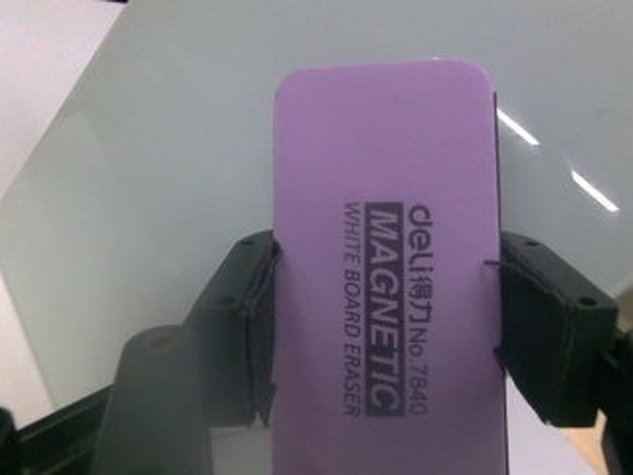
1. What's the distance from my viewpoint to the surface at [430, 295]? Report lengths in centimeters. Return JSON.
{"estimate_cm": 7.9}
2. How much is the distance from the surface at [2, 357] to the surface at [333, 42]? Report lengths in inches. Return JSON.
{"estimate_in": 8.1}
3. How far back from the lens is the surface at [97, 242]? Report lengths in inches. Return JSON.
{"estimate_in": 7.7}
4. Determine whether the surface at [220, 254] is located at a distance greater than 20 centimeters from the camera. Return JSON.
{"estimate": false}
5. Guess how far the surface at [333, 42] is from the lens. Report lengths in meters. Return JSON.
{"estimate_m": 0.142}
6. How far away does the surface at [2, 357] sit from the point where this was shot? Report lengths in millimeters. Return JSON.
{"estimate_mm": 211}
